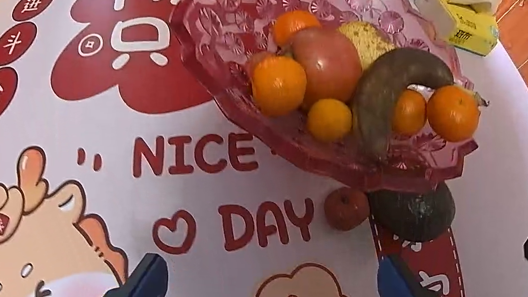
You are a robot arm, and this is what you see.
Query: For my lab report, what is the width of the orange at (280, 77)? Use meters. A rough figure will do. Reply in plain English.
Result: Something like 0.04 m.
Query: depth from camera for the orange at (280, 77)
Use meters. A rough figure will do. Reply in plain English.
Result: Roughly 0.19 m.
